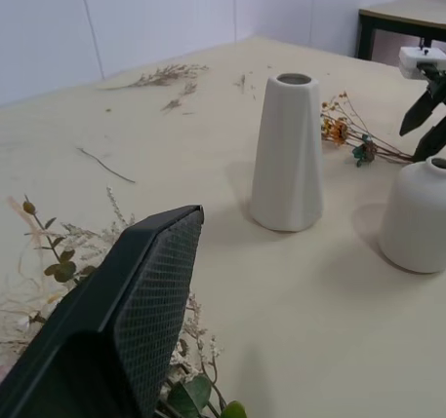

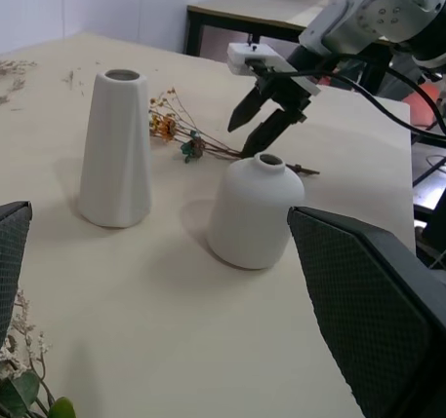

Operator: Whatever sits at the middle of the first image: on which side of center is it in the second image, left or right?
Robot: Left
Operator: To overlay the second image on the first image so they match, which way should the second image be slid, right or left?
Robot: Right
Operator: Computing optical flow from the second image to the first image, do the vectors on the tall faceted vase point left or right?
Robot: Right
